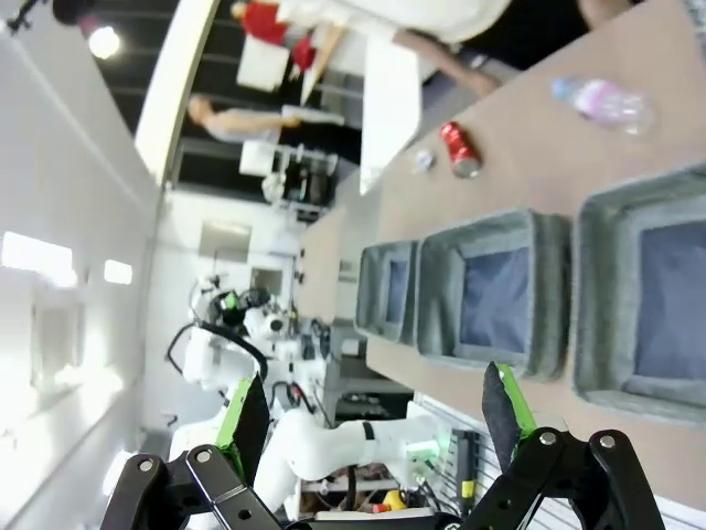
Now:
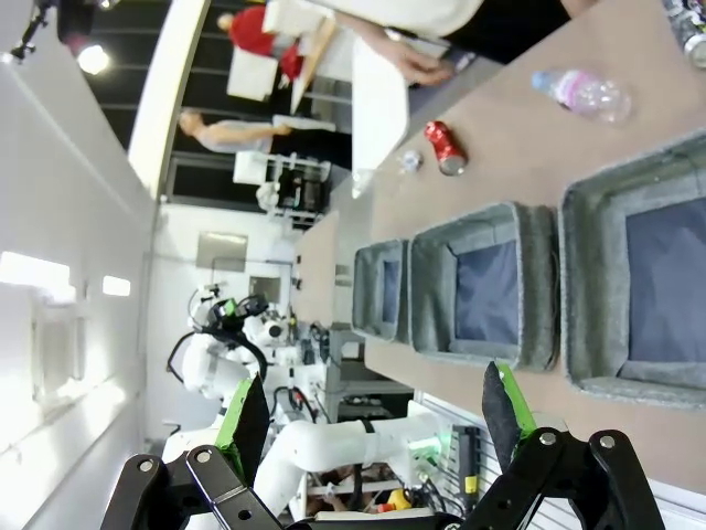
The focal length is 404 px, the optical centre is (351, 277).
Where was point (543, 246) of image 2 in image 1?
[556, 256]
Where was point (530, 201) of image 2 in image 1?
[544, 209]
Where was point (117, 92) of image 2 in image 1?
[127, 76]
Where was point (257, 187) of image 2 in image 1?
[263, 177]
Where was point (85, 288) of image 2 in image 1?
[87, 274]
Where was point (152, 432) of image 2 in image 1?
[148, 421]
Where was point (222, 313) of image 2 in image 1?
[223, 306]
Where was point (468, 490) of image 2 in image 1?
[464, 495]
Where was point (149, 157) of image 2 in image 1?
[156, 143]
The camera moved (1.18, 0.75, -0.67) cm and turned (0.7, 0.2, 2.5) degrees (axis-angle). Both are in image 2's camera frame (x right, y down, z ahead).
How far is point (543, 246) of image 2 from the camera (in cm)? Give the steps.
Match in image 1: (556, 256)
Lens distortion: too large to triangulate
Depth by eye ≈ 47.6 cm
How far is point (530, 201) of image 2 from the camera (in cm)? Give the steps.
Match in image 1: (544, 209)
Lens distortion: too large to triangulate
Depth by eye ≈ 55.6 cm
